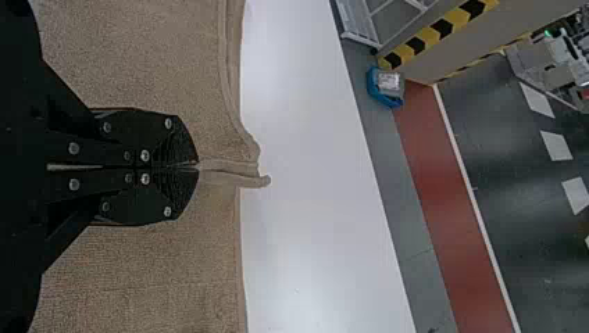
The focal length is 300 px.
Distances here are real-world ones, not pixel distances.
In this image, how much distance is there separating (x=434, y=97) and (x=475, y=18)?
3.377 feet

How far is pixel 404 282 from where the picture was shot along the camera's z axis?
5.627 ft

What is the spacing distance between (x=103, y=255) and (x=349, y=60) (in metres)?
2.066

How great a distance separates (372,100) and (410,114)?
1.558 ft

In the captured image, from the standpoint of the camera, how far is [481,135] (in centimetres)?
332.5

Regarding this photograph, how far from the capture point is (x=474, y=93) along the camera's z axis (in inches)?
142.38

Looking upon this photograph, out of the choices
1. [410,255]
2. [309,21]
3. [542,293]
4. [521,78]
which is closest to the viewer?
[309,21]

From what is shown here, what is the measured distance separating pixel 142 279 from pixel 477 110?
13.106 ft

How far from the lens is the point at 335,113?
0.464 m

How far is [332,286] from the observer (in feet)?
1.181

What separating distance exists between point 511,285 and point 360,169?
9.787 ft

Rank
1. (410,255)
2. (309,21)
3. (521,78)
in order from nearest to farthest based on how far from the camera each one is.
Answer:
1. (309,21)
2. (410,255)
3. (521,78)

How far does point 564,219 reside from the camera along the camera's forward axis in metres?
4.514

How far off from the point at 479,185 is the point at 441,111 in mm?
796

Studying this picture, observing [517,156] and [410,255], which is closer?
[410,255]

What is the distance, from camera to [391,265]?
433 millimetres

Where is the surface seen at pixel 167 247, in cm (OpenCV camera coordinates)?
(-11.5, 7.2, 26.3)

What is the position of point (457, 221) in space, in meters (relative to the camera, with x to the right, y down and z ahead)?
(1.238, 0.438, 2.341)

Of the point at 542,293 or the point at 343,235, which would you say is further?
the point at 542,293

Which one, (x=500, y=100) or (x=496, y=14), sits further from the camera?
(x=500, y=100)

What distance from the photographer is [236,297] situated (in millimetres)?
284

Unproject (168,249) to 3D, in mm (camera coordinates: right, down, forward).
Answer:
(-114, 74, 263)

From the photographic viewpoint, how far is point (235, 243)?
300 mm
